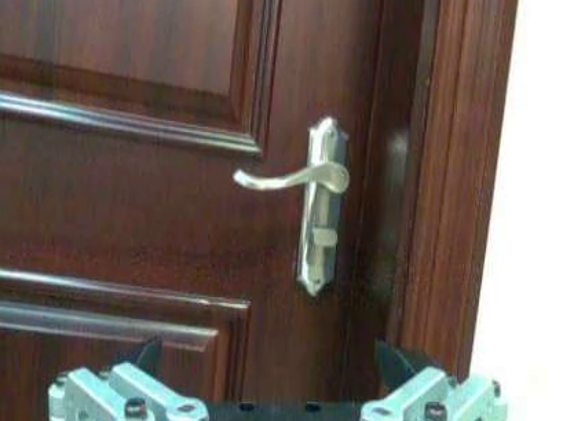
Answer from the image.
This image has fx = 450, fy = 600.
<question>Depth estimate for the point at x=62, y=190, please. I need it in cm.</question>
<answer>45.6</answer>
<question>What depth would a depth sensor at the camera report for the point at x=216, y=120 in cm?</question>
<answer>48.2</answer>
<question>Find the distance between the point at x=358, y=25 and the camera. I need it in cm.</question>
<answer>50.0</answer>
